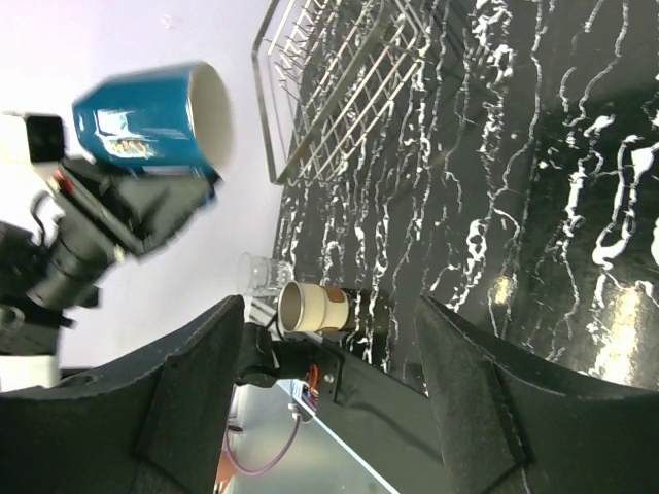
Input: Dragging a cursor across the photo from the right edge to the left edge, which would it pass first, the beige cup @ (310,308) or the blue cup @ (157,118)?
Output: the beige cup
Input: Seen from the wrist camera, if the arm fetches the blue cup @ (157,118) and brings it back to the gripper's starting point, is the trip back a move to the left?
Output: no
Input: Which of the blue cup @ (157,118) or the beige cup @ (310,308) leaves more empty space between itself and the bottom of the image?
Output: the blue cup
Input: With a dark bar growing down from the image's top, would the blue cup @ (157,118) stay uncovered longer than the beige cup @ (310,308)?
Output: no
